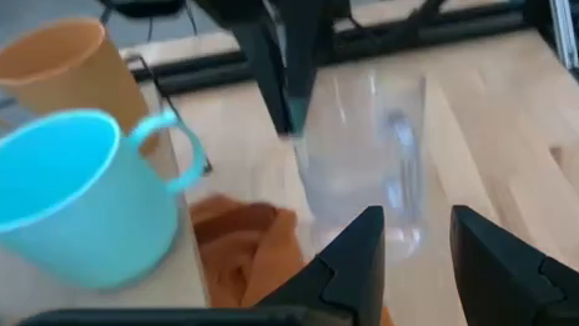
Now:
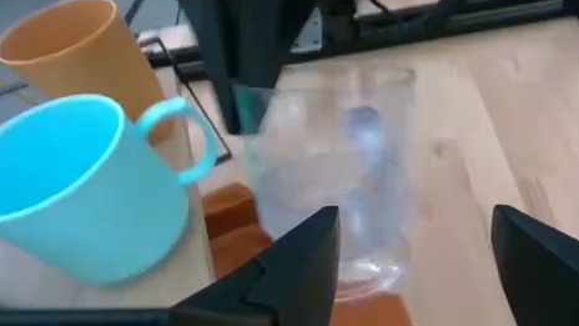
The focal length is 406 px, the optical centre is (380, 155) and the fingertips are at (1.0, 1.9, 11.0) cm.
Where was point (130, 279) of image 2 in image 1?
[124, 282]
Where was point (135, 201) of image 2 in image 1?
[131, 208]
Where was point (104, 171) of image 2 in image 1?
[103, 181]
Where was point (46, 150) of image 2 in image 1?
[42, 164]
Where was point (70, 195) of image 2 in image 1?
[73, 204]
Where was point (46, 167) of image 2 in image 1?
[42, 181]
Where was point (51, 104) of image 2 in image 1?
[47, 119]
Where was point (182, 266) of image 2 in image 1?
[174, 270]
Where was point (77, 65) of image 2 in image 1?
[70, 83]
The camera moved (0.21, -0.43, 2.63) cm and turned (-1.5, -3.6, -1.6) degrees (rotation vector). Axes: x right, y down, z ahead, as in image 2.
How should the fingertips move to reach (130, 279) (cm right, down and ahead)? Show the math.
Match in image 1: (124, 282)
Lens distortion: small
With the camera's turn undone = (124, 282) rotated by (1.5, 3.6, 1.6) degrees = (157, 260)
Disparity in x = 157 - 130 = 27 px
Pixels from centre = 157 - 380 = -223 px
Depth = (focal length * move right - pixels from centre * move ahead) / disparity = (406 * 0.21 - (-223) * 2.63) / 27 = (85.26 - (-586.49)) / 27 = 671.75 / 27 = 24.9 cm
Right of the camera ≈ -15.6 cm
Down from the camera ≈ 7.7 cm
Offset = (right, down, depth) - fingertips = (-15.6, 7.7, 24.9) - (1.0, 1.9, 11.0) = (-16.6, 5.8, 13.9) cm
Between the fingers? no
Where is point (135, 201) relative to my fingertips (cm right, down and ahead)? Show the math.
Match in image 1: (131, 208)
Lens distortion: small
With the camera's turn undone = (131, 208) rotated by (1.5, 3.6, 1.6) degrees = (164, 189)
Disparity in x = 164 - 135 = 29 px
Pixels from centre = 164 - 380 = -216 px
Depth = (focal length * move right - pixels from centre * move ahead) / disparity = (406 * 0.21 - (-216) * 2.63) / 29 = (85.26 - (-568.08)) / 29 = 653.34 / 29 = 22.5 cm
Right of the camera ≈ -13.8 cm
Down from the camera ≈ 2.6 cm
Offset = (right, down, depth) - fingertips = (-13.8, 2.6, 22.5) - (1.0, 1.9, 11.0) = (-14.8, 0.7, 11.5) cm
Between the fingers? no
